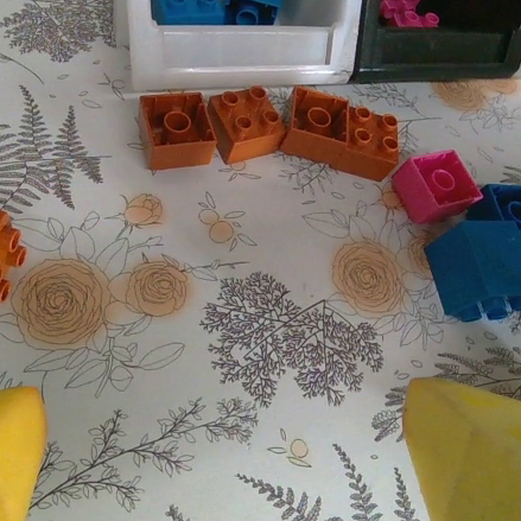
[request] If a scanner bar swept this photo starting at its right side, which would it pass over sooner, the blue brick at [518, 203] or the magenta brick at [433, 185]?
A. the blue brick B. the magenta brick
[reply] A.
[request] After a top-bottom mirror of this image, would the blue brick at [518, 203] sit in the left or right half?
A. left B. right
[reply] B.
